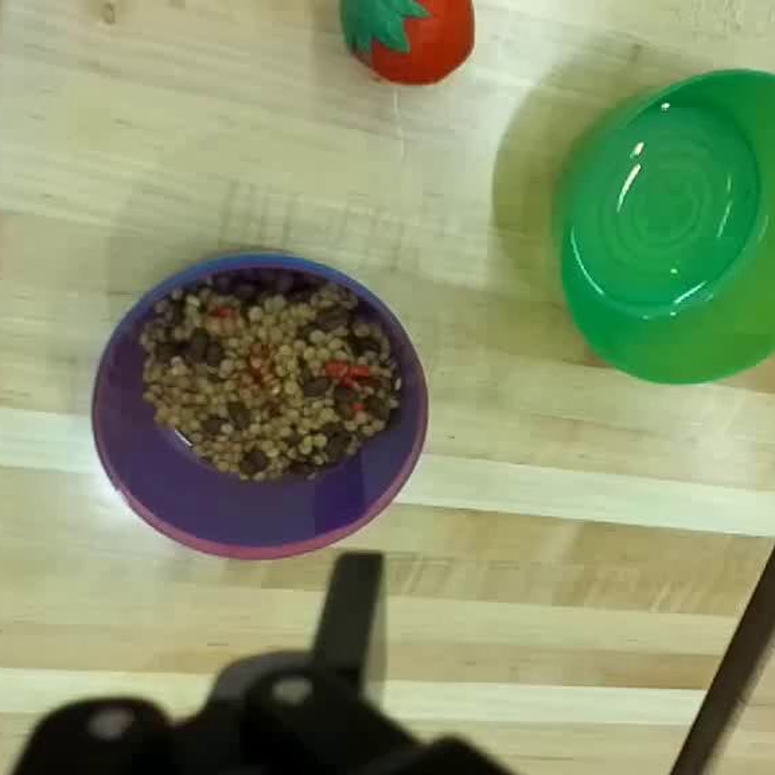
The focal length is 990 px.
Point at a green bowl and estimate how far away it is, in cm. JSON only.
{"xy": [707, 197], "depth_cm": 40.2}
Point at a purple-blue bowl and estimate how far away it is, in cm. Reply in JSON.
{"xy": [240, 520], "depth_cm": 39.0}
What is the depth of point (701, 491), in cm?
47.9
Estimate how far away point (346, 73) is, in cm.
35.0
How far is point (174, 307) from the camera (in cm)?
35.5
